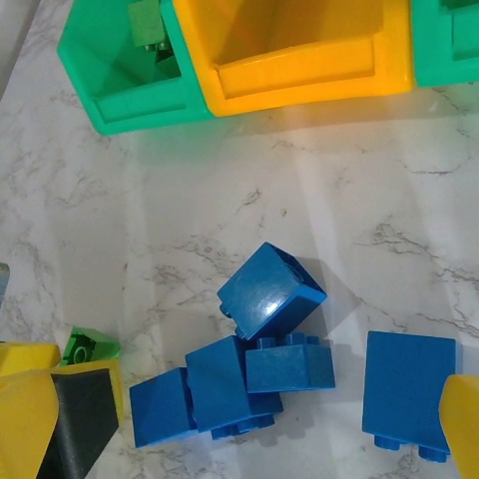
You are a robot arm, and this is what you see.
Prompt: Which sideways direction, left or right, would bring the gripper nearer to the green lego at pixel (88, 344) as the camera sees it?
Response: left

Prompt: To approach the green lego at pixel (88, 344) from the side away from the blue brick at pixel (298, 364), do I come in from the left or right, in the camera view?
Response: left

